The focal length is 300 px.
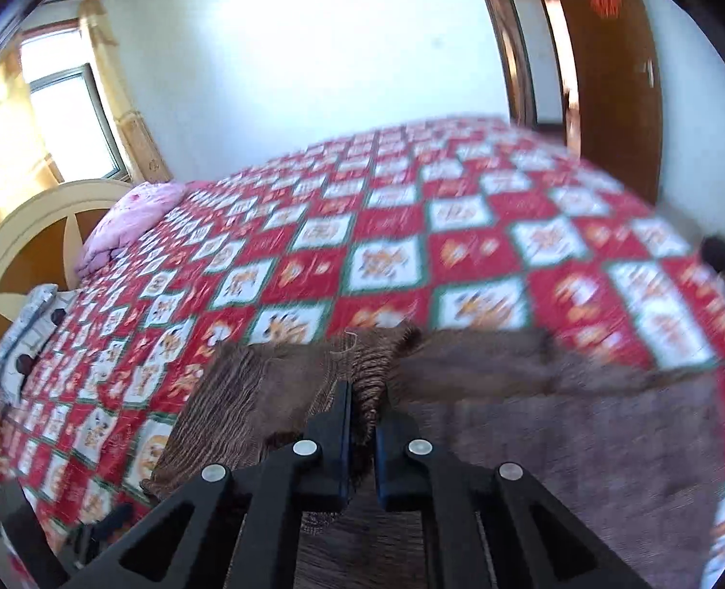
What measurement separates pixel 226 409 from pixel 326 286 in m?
0.172

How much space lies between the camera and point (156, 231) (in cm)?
92.1

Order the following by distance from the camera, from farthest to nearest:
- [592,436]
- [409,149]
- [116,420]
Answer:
[409,149] → [116,420] → [592,436]

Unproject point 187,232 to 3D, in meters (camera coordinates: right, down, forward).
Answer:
(-0.487, -0.179, 0.715)

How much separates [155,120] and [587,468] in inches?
100.46

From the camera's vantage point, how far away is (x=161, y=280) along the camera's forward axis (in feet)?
1.670

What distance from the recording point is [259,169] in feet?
3.579

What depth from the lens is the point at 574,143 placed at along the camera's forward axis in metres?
2.363

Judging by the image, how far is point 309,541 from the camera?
0.415 feet

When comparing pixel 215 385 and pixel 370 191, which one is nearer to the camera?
pixel 215 385

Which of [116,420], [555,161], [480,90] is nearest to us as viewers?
[116,420]

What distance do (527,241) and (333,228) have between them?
0.857 feet

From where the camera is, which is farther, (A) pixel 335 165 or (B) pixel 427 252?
(A) pixel 335 165

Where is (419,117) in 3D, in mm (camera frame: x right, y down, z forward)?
(399, -1232, 1771)

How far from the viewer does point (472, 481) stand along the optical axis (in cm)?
6.2

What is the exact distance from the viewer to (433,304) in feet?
0.860

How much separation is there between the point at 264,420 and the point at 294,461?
12.2cm

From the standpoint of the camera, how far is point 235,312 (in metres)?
0.331

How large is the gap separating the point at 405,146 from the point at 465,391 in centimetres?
71.9

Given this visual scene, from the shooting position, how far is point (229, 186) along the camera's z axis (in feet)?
3.319

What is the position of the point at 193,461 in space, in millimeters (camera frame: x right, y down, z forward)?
(-122, 118, 162)

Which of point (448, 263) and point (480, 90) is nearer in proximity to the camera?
point (448, 263)

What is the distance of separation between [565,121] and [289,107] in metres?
3.406
